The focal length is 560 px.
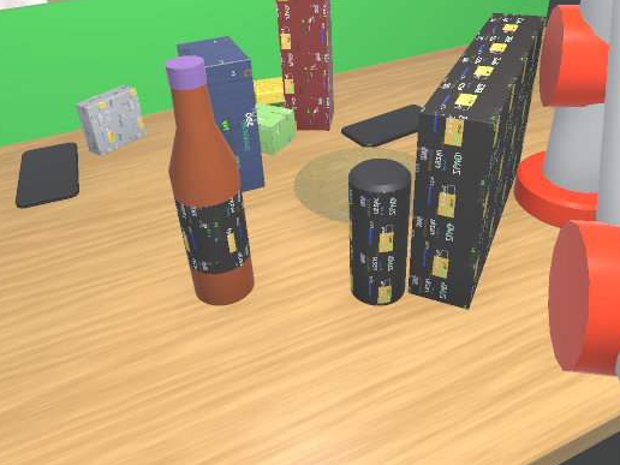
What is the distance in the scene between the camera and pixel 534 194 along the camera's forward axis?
612mm

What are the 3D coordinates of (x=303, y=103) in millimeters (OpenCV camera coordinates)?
(-9, -190, 810)

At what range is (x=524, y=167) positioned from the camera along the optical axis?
0.65m

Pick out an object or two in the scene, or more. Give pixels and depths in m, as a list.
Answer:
- box (111, 119): 0.794 m
- can (379, 230): 0.472 m

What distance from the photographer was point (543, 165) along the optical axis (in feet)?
2.10

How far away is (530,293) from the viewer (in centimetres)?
53.2

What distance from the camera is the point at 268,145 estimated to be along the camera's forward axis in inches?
30.40

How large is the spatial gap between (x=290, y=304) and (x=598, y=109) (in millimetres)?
360

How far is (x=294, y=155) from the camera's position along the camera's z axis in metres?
0.78

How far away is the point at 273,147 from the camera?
769 millimetres

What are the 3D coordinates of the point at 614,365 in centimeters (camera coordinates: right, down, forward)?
(18.6, 8.1, 34.4)

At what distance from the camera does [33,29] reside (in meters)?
1.03
